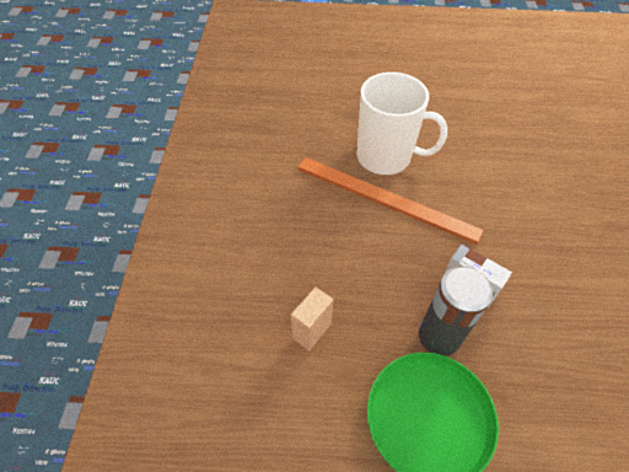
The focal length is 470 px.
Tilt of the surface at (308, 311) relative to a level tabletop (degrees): 0°
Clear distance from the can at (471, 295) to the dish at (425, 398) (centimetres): 0.5 cm
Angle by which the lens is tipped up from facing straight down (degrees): 35°
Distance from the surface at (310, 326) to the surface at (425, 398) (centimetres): 16.3 cm
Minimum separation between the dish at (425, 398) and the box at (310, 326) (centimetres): 8.6 cm
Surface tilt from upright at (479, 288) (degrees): 90°
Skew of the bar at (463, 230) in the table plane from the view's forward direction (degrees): 62°
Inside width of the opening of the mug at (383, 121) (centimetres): 9.1 cm
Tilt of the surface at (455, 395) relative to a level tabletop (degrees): 0°
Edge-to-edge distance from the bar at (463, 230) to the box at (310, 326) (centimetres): 20.8 cm
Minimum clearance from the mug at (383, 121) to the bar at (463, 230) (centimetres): 3.1 cm
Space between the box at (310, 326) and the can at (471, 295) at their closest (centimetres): 11.1 cm
